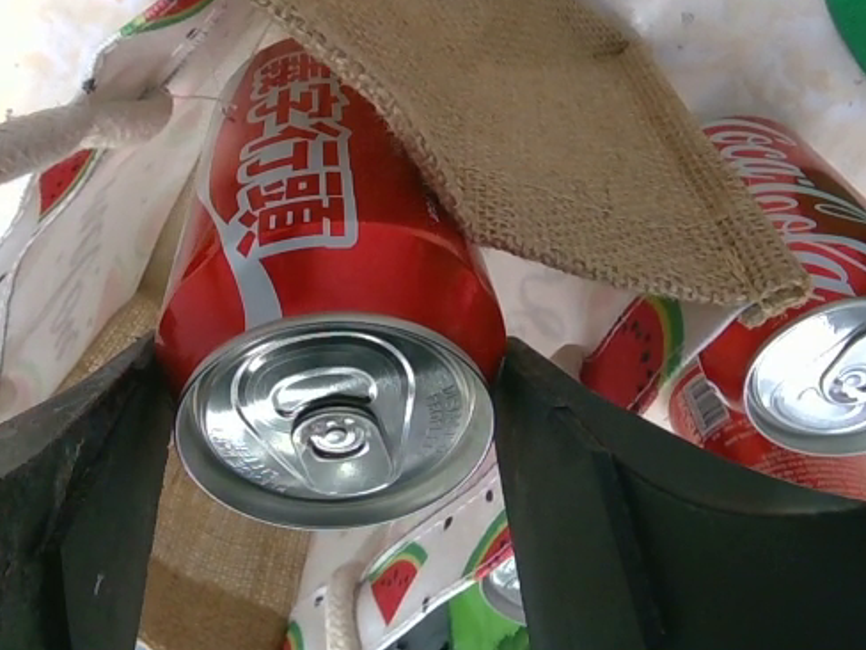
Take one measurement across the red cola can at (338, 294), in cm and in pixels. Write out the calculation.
Real size: about 5.9 cm
Opposite edges: (177, 256), (505, 335)
Size in the image = sqrt((505 - 177)^2 + (335 - 256)^2) = 337 px
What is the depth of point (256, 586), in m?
0.246
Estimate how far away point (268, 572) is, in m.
0.249
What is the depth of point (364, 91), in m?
0.114
